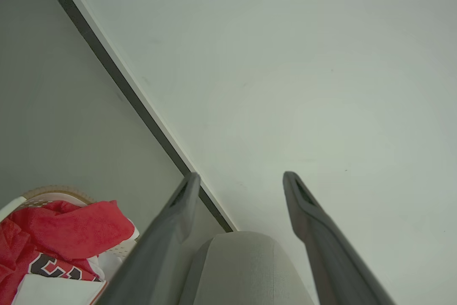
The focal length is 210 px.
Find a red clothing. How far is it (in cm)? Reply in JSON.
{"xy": [43, 240], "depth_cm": 29.7}
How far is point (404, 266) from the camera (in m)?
1.039
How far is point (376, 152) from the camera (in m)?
0.682
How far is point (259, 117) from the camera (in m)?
0.662
